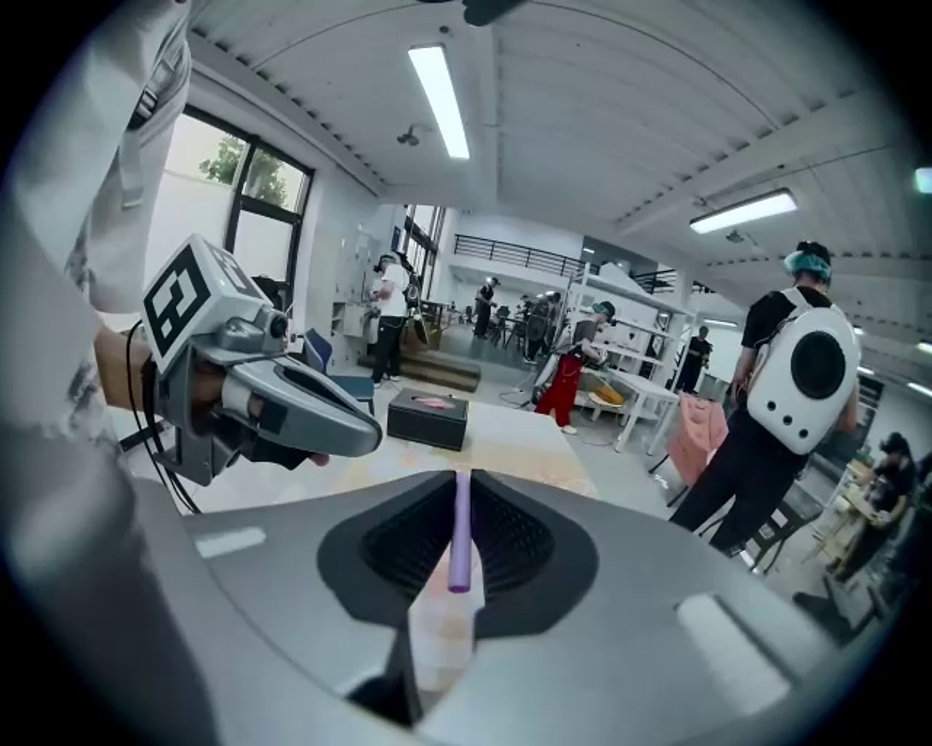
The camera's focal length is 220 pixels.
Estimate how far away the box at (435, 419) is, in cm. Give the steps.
Real span ≈ 19.6 cm
Edges: (389, 410), (465, 426)
Apparent span = sqrt((465 - 389)^2 + (426 - 410)^2) = 78 px
Distance = focal length * real span / apparent span = 220 * 19.6 / 78 = 55.3 cm
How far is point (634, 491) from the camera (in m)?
1.448
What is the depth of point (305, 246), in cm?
218.1
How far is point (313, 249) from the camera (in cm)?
220.3
